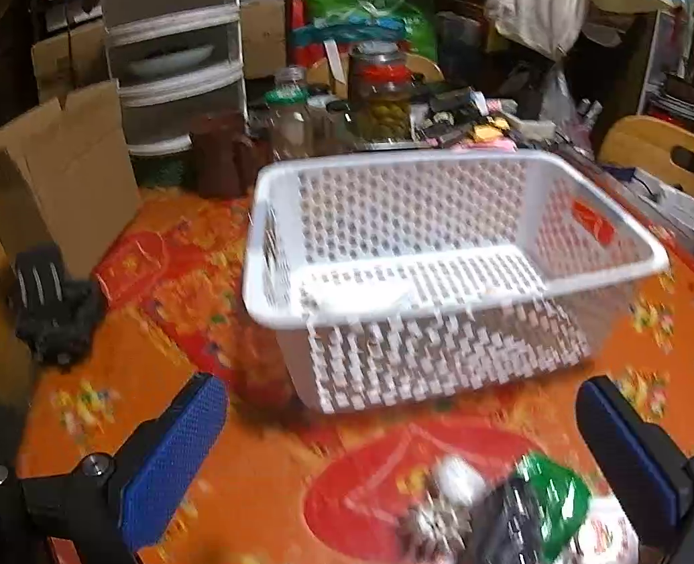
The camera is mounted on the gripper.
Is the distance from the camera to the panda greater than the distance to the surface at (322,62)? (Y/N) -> This image doesn't seem to have a panda in it.
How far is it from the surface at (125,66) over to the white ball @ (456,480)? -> 27.4in
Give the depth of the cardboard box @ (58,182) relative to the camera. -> 14.5in
